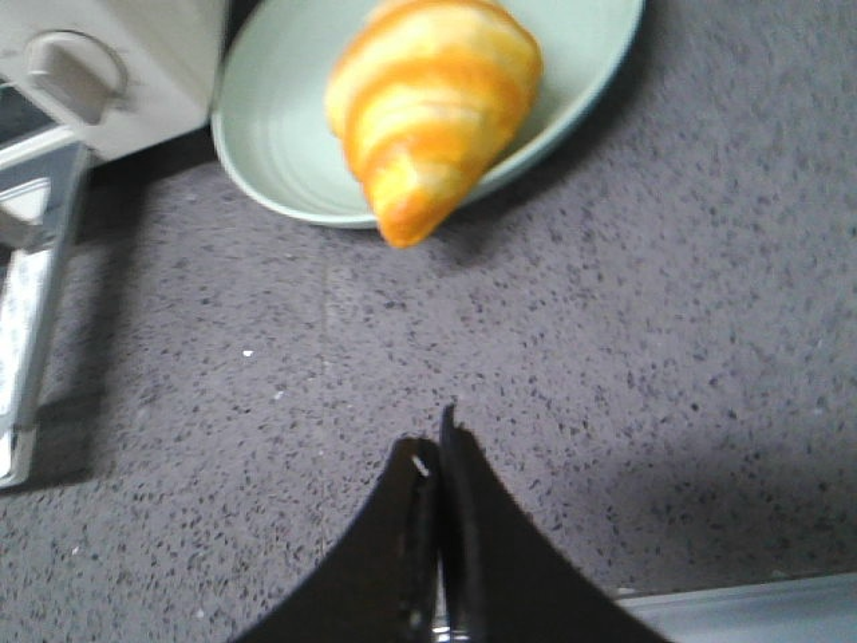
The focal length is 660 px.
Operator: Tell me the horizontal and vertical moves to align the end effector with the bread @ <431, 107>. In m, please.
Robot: The sideways and vertical offset from the gripper's axis to the bread @ <431, 107> is 0.001m left and 0.056m up.
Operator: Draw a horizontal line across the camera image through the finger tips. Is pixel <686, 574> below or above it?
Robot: In the camera image, pixel <686, 574> is below the finger tips.
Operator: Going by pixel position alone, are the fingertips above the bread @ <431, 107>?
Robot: No.
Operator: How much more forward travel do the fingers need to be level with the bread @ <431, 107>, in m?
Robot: In the gripper's forward direction, the gap from the tips to the bread @ <431, 107> measures 0.126m.
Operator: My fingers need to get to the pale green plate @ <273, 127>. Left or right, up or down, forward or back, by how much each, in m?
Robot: I can touch the pale green plate @ <273, 127> with my fingertips by moving 0.077m left, 0.039m up and 0.230m forward.
